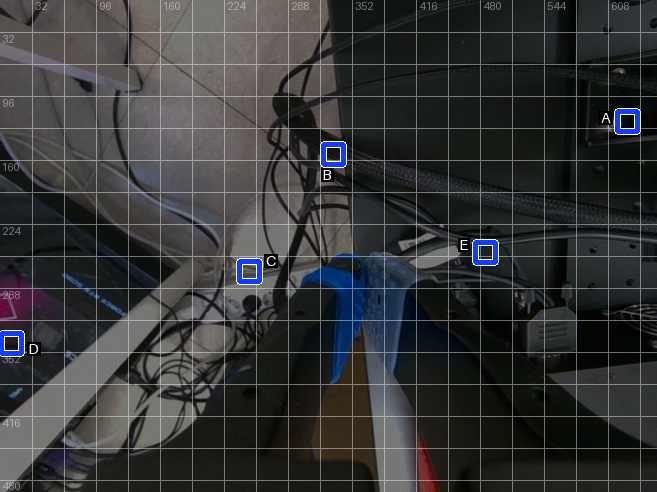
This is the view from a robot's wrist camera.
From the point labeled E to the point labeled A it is 127 mm.
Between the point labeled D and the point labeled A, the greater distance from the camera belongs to the point labeled D.
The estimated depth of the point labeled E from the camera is 297 mm.
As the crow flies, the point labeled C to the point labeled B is 577 mm.
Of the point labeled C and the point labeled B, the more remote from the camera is the point labeled C.
